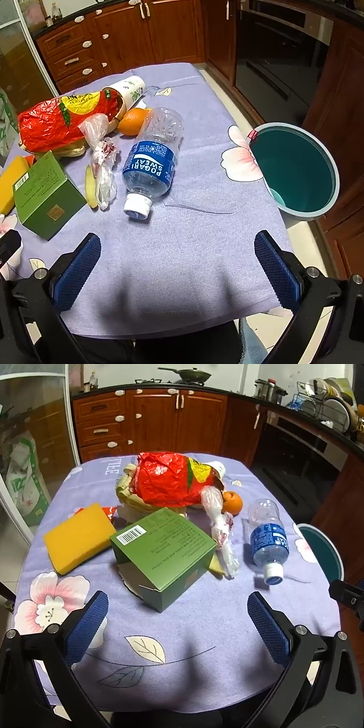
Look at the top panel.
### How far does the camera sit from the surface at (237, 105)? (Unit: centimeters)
111.5 cm

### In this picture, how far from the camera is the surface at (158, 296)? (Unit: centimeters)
18.5 cm

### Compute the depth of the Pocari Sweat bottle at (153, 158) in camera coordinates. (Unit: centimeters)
21.8 cm

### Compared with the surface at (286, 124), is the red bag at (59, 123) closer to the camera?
Yes

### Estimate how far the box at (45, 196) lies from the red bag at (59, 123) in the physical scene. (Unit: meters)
0.125 m

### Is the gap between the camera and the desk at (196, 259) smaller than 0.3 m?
Yes

